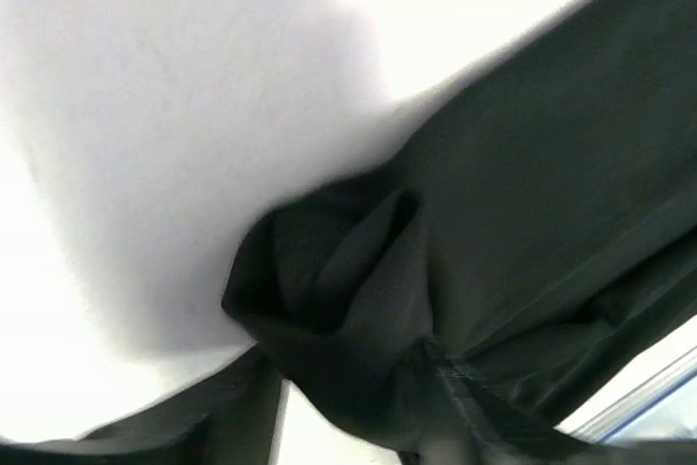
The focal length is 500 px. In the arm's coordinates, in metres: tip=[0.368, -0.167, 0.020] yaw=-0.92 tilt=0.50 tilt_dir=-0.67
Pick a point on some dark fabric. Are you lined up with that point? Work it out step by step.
Dark fabric: pixel (588, 197)
Spot straight below the gripper: (350, 343)
Gap right in the image ~ 0.092 m
Gap up in the image ~ 0.022 m
Image right, in the arm's axes = (cos(yaw), sin(yaw)) = (cos(-0.92), sin(-0.92)) = (0.606, -0.796)
Image up, in the arm's axes = (-sin(yaw), cos(yaw)) = (0.796, 0.606)
Move = gap right * image right + gap up * image up = 0.092 * (0.606, -0.796) + 0.022 * (0.796, 0.606) = (0.073, -0.060) m
New position = tip + move = (0.368, -0.167) + (0.073, -0.060) = (0.441, -0.227) m
Length of the move = sqrt(0.073**2 + (-0.060)**2) = 0.094 m
Lined up (within 0.02 m)? 0.094 >= 0.02, so no
